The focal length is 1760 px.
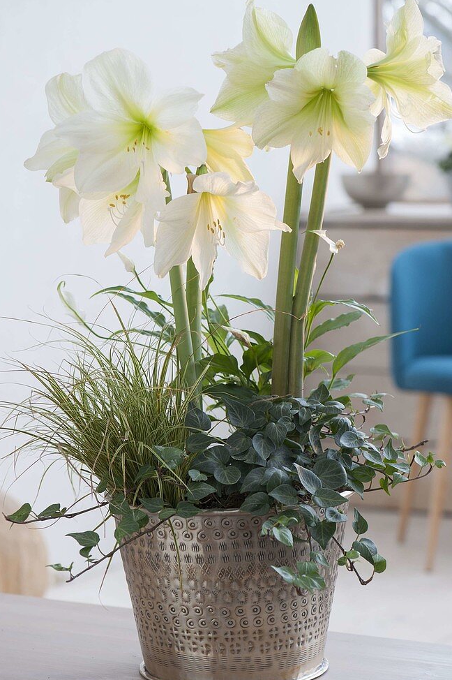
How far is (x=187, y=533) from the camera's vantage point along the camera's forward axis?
4.52 ft

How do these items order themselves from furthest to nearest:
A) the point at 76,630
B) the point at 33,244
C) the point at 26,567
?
the point at 33,244
the point at 26,567
the point at 76,630

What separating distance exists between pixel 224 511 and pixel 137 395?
148mm

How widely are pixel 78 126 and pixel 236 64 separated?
13 centimetres

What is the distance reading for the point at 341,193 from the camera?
711cm

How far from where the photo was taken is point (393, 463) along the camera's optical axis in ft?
4.88

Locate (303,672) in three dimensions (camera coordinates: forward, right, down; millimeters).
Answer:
(1471, 64, 277)

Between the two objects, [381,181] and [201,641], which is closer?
[201,641]

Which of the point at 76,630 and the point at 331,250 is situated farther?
the point at 76,630

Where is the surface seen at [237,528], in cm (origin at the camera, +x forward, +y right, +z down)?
(137, 1, 15)

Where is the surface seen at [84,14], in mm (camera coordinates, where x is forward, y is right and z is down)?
(4328, -347, -798)

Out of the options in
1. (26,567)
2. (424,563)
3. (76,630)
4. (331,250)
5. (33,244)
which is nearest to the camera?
(331,250)

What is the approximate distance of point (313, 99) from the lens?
1293mm

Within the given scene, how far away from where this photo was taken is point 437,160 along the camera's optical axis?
22.7 ft

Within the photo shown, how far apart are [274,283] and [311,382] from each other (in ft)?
1.28

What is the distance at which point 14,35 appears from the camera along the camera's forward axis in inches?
156

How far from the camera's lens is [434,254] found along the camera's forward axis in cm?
567

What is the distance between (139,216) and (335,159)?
5.63 meters

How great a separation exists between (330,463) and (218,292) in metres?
3.65

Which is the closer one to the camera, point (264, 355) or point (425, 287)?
point (264, 355)

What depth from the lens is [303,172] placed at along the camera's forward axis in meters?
1.30

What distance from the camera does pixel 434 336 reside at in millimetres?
5658

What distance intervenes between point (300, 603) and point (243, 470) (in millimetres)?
118
